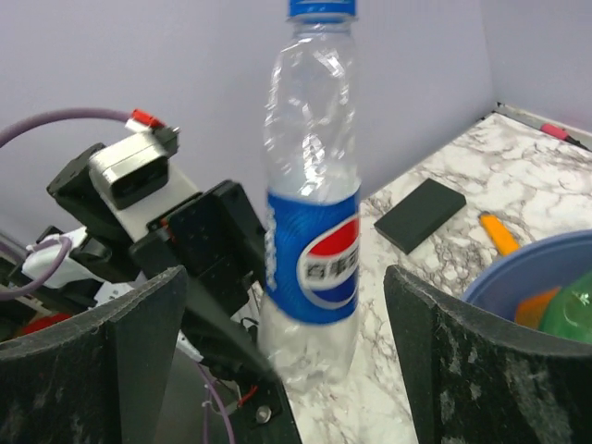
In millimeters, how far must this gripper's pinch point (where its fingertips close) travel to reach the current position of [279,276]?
42

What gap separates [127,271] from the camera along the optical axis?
35.9cm

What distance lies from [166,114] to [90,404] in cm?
66.1

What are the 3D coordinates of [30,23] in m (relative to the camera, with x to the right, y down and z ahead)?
(-0.398, -0.298, 0.532)

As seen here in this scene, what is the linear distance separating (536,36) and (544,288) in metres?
0.582

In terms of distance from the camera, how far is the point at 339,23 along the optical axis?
0.153 metres

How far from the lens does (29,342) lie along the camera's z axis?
0.075 m

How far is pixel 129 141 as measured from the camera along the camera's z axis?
0.222m

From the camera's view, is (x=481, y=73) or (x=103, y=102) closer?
(x=103, y=102)

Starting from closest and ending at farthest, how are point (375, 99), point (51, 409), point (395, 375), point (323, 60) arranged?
point (51, 409), point (323, 60), point (395, 375), point (375, 99)

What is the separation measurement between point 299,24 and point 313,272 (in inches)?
4.44

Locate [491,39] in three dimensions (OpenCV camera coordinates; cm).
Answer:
(41.7, -40.1, 77.4)

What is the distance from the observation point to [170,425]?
710 millimetres

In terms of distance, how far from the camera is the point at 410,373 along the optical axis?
116 mm

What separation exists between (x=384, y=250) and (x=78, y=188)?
22.95 inches

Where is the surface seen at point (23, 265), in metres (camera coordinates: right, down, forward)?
(-0.381, 0.056, 0.496)

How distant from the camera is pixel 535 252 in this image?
0.314m

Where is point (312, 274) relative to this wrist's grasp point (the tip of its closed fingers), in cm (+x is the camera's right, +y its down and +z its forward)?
(1.2, 0.5, 3.1)

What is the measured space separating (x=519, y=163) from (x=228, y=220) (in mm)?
676

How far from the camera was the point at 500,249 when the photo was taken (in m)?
0.603

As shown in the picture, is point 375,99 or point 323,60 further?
point 375,99

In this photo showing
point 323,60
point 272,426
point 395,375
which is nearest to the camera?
point 323,60

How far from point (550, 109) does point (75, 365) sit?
0.921 meters

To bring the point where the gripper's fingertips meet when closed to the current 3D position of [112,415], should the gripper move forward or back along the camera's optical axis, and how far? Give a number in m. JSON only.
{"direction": "back", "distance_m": 0.060}

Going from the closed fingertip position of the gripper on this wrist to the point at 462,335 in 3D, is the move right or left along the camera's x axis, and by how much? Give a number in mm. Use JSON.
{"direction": "right", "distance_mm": 41}

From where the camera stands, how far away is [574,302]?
0.245 meters

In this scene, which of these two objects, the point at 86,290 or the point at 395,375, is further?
the point at 395,375
